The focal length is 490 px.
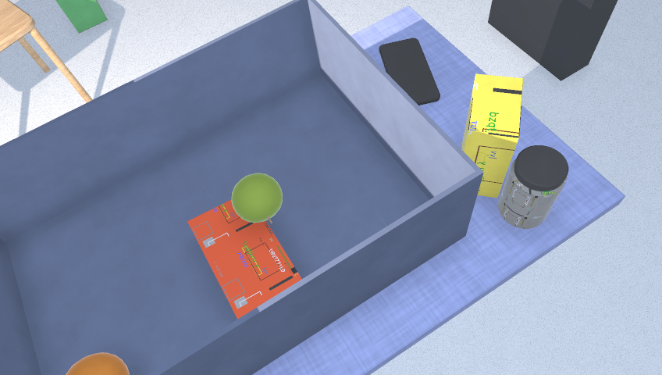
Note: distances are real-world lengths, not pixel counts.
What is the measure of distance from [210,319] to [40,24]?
239.7 cm

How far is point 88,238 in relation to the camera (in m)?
0.770

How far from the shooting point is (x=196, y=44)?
7.374ft

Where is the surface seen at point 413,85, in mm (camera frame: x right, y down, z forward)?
(142, -175, 848)

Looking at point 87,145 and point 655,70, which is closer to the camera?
point 87,145

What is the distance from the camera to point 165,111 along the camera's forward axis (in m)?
0.765

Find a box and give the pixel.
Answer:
[243, 258]

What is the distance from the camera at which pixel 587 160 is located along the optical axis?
1.717 meters

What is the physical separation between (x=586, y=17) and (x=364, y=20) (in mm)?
914

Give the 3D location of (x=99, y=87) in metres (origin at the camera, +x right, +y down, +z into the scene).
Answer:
(-1.022, -0.443, 2.178)

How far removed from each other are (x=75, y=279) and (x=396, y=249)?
48.7cm

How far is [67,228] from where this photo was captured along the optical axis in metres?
0.784

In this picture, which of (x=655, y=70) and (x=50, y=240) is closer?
(x=50, y=240)

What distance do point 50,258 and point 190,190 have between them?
0.769 ft

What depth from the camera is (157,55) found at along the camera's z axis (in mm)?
2239

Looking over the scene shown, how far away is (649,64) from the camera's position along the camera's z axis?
1.901 meters

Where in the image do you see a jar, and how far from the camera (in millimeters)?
[532, 186], 608 millimeters

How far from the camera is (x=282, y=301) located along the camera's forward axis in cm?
51.7

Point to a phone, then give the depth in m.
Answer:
[410,69], 0.867 m
